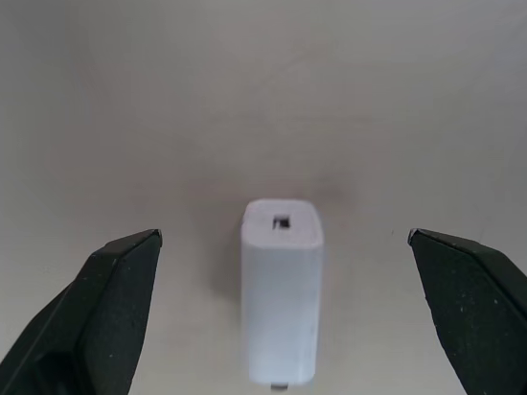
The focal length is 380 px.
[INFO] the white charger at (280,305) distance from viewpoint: 10.7 centimetres
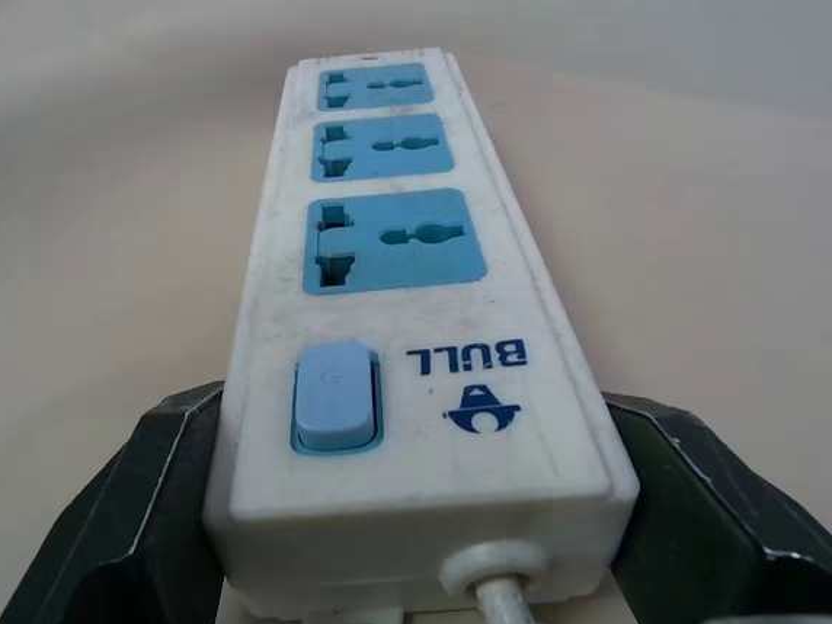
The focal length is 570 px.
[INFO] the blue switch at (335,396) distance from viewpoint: 7.6 centimetres
